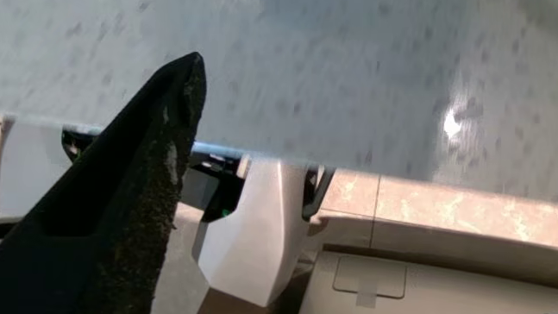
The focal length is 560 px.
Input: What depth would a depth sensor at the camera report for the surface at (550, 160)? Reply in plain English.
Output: From the lens, the surface at (550, 160) is about 15.9 cm away.
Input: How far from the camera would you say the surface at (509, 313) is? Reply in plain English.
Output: Seen from the camera, the surface at (509, 313) lies at a depth of 119.5 cm.
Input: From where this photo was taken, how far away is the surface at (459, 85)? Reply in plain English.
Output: The distance from the camera to the surface at (459, 85) is 15.3 cm.
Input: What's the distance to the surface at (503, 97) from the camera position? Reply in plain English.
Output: Seen from the camera, the surface at (503, 97) lies at a depth of 15.2 cm.
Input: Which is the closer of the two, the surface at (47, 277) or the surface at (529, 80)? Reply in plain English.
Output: The nearer to the camera, of the surface at (47, 277) and the surface at (529, 80), is the surface at (47, 277).
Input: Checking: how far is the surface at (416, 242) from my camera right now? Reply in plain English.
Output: The distance between the lens and the surface at (416, 242) is 133.9 cm.
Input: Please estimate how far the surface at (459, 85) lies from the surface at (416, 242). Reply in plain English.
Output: The segment joining the surface at (459, 85) and the surface at (416, 242) has a length of 124.1 cm.
